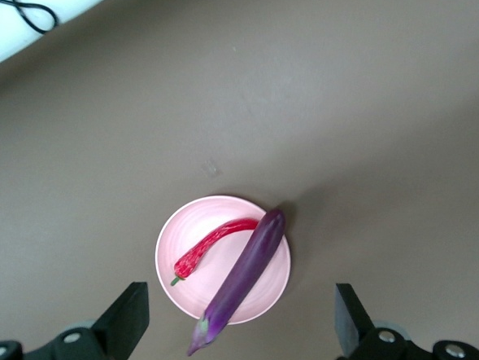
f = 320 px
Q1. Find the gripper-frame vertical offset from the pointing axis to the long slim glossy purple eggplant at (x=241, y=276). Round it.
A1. For the arm to point straight at the long slim glossy purple eggplant at (x=241, y=276), its up/down shift in the gripper's frame is 11cm down.

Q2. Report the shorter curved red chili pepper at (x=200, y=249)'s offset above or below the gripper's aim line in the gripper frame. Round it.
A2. For the arm to point straight at the shorter curved red chili pepper at (x=200, y=249), its up/down shift in the gripper's own frame is 8cm down.

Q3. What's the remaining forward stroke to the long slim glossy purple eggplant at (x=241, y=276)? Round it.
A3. 26cm ahead.

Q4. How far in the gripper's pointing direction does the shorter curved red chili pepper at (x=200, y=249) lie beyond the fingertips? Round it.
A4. 29cm ahead.

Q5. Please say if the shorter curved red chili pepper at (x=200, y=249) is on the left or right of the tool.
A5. For the shorter curved red chili pepper at (x=200, y=249), it's left.

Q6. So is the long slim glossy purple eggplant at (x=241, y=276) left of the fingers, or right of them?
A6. Left, that's it.

